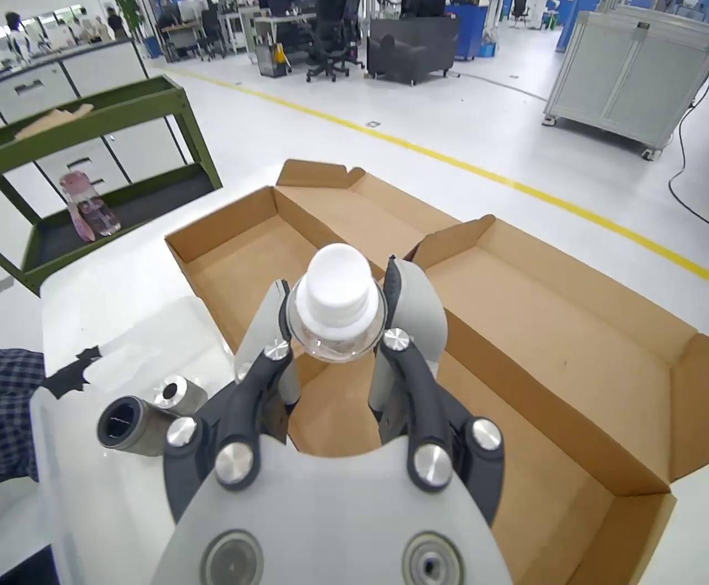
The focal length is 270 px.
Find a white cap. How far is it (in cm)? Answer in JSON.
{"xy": [335, 295], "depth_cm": 8.4}
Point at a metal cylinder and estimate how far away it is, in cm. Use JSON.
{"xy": [126, 431], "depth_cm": 25.0}
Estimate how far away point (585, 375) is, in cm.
26.6
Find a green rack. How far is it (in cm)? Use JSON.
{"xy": [55, 244], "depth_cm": 87.1}
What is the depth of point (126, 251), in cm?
52.7
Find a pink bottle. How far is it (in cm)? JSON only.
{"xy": [102, 220], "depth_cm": 87.2}
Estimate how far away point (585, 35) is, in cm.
178.2
